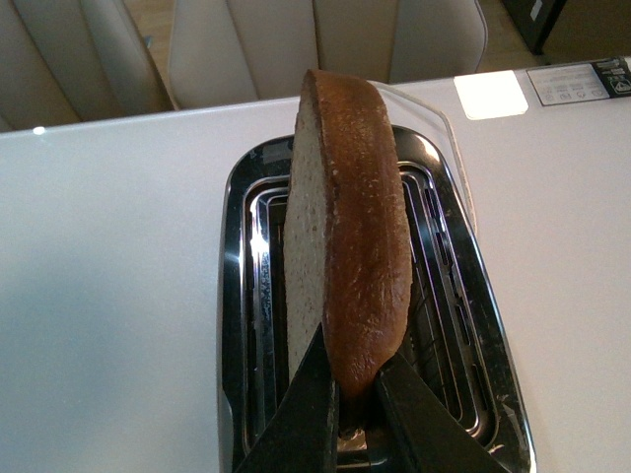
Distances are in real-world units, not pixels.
How much distance lies between the spot at <32, 387> and the spot at <237, 291>, point to point?

323 millimetres

What is the distance between the spot at <616, 215> and the spot at <144, 442>, measured point to point?

553 millimetres

Identify the one closer to the camera: the spot at <237, 291> or the spot at <333, 366>.

the spot at <333, 366>

If you stretched a string from the spot at <333, 366> straight to the spot at <265, 145>, how long would it be?

220 millimetres

